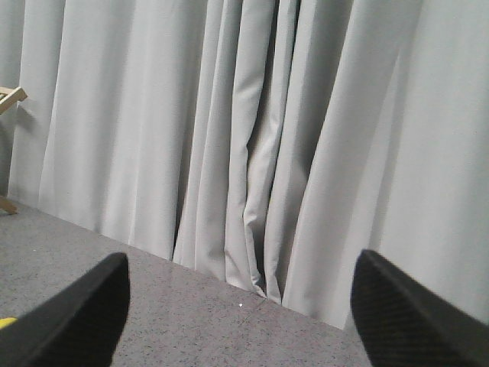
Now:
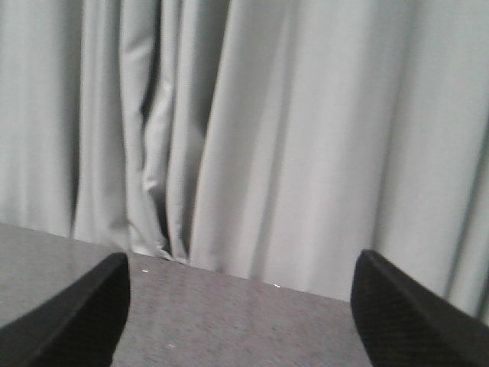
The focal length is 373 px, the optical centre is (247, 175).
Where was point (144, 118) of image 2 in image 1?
[250, 152]
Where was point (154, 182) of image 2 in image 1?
[255, 216]
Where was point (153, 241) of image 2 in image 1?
[249, 276]
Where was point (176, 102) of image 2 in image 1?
[283, 140]
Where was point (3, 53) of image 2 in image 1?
[129, 89]
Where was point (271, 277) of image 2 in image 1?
hidden
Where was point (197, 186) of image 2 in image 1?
[296, 224]
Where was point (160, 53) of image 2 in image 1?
[270, 92]
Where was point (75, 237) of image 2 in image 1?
[174, 260]
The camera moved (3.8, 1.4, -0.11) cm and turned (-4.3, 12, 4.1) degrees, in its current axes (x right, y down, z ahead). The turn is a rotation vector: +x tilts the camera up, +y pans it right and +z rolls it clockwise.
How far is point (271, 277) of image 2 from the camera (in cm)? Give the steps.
In image 1: hidden, so can't triangulate
Depth by eye ~ 64.5 cm
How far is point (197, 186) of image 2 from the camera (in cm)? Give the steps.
In image 1: (296, 224)
Lens distortion: small
Without the rotation = (296, 224) rotated by (4.3, -12, -4.1) degrees = (220, 195)
Parallax in x = 220 - 197 = 23 px
Pixels from centre = 220 - 247 = -27 px
Depth = (focal length * move right - pixels from centre * move ahead) / parallax = (373 * 3.8 - (-27) * (-0.11)) / 23 = (1417.4 - 2.97) / 23 = 1414.43 / 23 = 61.5 cm
